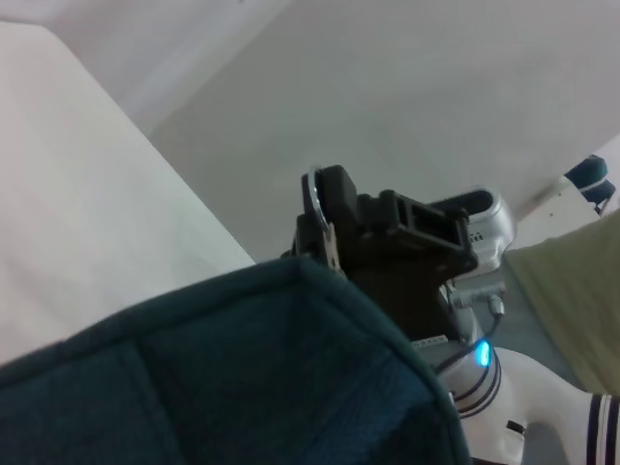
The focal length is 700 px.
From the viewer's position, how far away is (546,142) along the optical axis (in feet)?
4.868

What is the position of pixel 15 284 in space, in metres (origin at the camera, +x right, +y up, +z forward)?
(-0.182, -0.032, 0.434)

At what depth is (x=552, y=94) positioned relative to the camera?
1450 mm

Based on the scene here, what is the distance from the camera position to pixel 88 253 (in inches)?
20.57

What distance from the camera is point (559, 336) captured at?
87.1cm

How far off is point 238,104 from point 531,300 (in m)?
0.795

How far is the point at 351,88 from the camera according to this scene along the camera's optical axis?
1457mm

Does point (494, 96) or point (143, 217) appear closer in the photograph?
point (143, 217)

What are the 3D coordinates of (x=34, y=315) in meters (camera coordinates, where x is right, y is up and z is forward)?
(-0.169, -0.051, 0.429)

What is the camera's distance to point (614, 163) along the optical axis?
6.260 ft

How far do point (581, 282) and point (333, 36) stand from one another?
30.26 inches

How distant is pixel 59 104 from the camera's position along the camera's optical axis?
63.8 centimetres

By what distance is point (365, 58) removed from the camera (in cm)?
143.9

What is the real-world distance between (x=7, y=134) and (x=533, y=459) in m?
0.650

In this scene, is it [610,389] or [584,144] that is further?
[584,144]

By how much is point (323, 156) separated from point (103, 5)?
779 mm

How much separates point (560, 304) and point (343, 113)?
71.8 cm

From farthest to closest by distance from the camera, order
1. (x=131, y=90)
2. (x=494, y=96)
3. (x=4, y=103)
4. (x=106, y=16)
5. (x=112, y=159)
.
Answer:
1. (x=494, y=96)
2. (x=131, y=90)
3. (x=106, y=16)
4. (x=112, y=159)
5. (x=4, y=103)

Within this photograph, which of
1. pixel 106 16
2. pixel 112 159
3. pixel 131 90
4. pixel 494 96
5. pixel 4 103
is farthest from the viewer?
pixel 494 96

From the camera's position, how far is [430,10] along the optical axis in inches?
55.46

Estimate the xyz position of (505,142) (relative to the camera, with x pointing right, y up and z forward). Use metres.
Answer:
(0.406, 0.188, 1.488)

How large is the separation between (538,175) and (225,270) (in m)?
0.994

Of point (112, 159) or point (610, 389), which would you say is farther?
point (610, 389)
